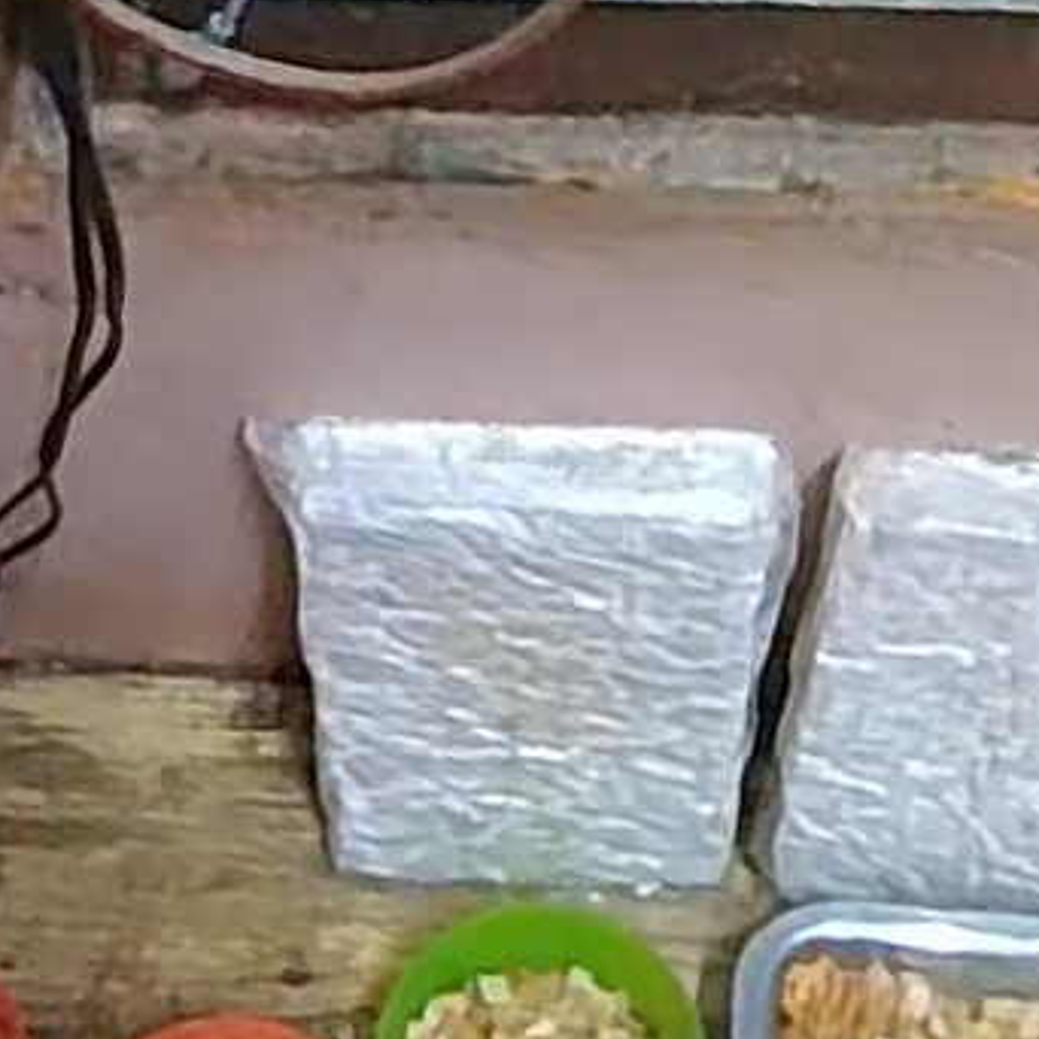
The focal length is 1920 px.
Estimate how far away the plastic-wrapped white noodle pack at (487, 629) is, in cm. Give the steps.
Edges: (262, 490), (799, 493)
True span ≈ 19.0 cm
Apparent span = √((799 − 262)² + (493 − 490)²) = 537 px
Distance from the camera = focal length × true span ÷ apparent span = 1920 × 19.0 ÷ 537 = 67.9 cm
